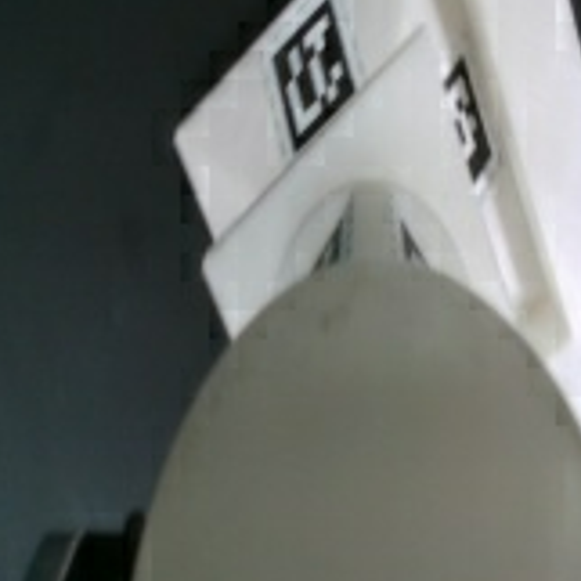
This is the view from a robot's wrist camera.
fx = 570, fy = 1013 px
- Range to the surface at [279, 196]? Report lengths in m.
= 0.124
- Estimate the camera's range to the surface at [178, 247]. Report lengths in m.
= 0.196
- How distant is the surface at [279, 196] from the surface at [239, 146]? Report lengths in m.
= 0.050
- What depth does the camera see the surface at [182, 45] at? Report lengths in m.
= 0.182
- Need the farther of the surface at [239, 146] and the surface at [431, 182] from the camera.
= surface at [239, 146]
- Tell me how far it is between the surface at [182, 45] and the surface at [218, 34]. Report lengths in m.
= 0.012
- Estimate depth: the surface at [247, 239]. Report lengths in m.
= 0.126
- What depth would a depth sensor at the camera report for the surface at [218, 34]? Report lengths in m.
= 0.181
